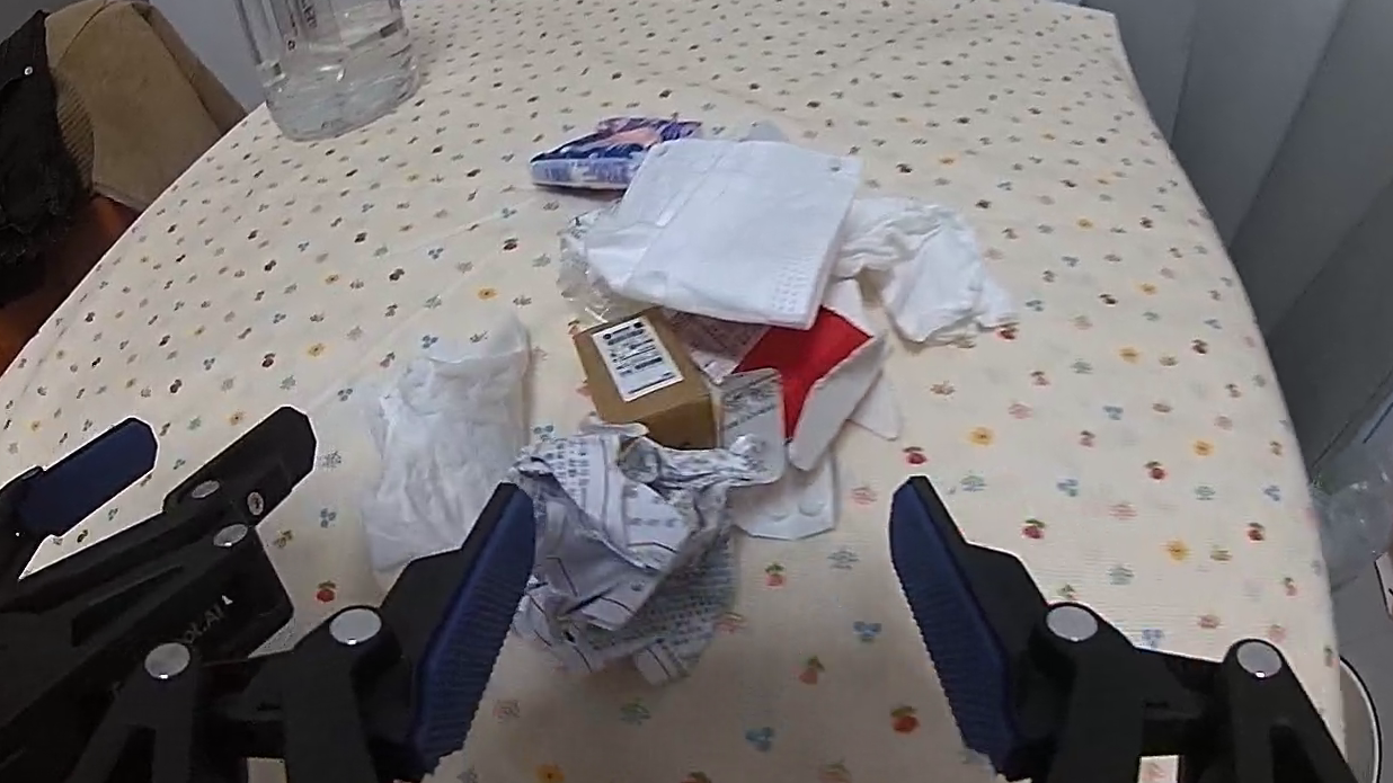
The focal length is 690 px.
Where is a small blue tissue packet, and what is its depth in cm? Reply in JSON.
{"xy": [603, 152], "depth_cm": 30.4}
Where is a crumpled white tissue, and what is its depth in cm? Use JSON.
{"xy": [445, 428], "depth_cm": 18.4}
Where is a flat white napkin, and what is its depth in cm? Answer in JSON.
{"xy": [738, 225], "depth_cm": 22.1}
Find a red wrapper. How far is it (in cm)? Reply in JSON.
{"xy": [817, 355], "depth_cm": 20.3}
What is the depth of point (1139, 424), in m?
0.22
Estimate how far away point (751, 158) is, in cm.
25.4
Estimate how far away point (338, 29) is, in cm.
39.0
